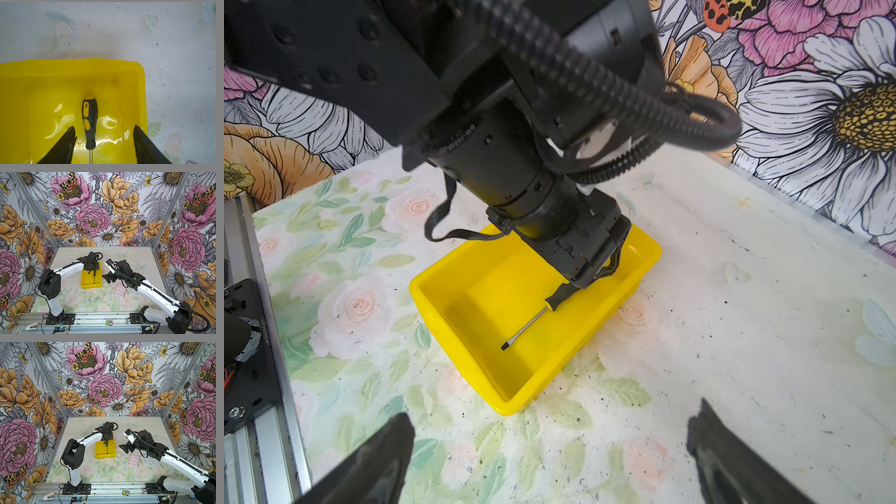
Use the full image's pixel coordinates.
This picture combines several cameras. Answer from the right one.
**Question:** How far off is the screwdriver near (560,297) from the hand's fingertips?
**Answer:** 268 mm

**Question:** How far off is the bin near (462,348) from the hand's fingertips?
**Answer:** 198 mm

